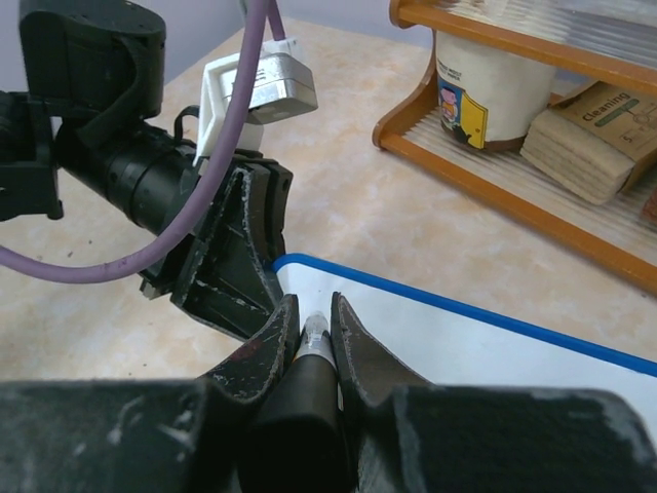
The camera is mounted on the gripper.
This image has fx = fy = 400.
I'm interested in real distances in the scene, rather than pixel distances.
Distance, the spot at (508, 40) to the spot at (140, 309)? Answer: 0.44 metres
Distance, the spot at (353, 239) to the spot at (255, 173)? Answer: 0.23 metres
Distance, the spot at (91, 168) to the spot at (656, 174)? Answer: 0.49 metres
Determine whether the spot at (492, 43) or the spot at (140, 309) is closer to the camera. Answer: the spot at (492, 43)
